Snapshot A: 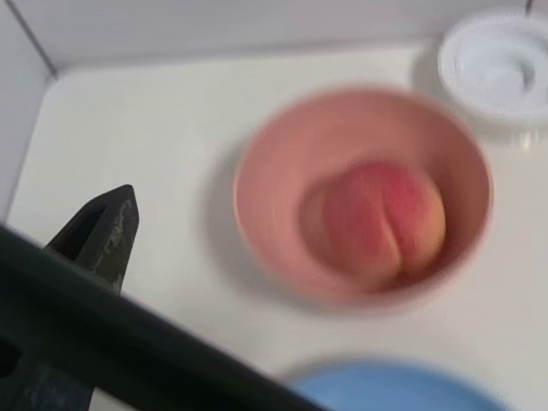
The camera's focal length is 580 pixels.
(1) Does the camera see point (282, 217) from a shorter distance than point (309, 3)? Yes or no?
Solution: Yes
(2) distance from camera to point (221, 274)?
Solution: 39.4 cm
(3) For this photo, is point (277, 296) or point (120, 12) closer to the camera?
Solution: Point (277, 296)
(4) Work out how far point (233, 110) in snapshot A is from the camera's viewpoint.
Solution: 46.7 cm
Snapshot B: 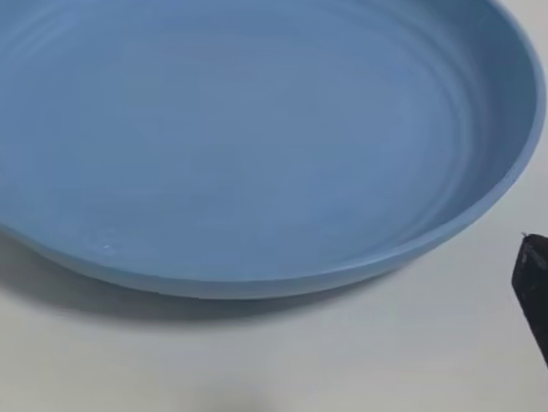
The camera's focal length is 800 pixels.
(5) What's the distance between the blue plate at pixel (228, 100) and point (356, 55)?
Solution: 5.4 cm
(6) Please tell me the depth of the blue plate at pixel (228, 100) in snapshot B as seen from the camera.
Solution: 29.0 cm
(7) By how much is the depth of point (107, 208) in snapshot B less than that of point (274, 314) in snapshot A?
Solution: 12.5 cm
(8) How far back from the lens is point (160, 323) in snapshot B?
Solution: 22.1 cm
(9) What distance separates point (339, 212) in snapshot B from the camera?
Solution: 25.4 cm
